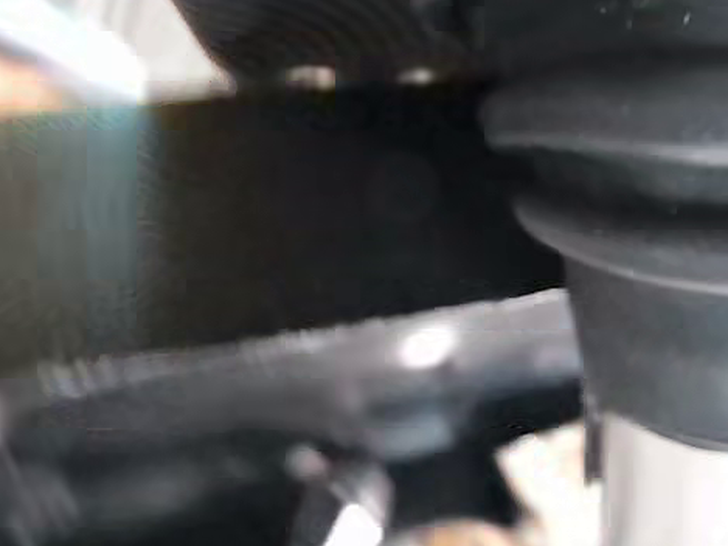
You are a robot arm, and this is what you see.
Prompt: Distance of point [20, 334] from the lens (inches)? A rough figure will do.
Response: 4

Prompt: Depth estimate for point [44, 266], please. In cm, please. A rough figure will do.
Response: 10

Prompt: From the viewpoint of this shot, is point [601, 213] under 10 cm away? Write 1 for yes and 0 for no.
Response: 1

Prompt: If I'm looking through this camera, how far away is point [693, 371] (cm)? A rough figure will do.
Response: 6

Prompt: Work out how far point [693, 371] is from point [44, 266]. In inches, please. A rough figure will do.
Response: 5

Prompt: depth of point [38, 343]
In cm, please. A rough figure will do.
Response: 10

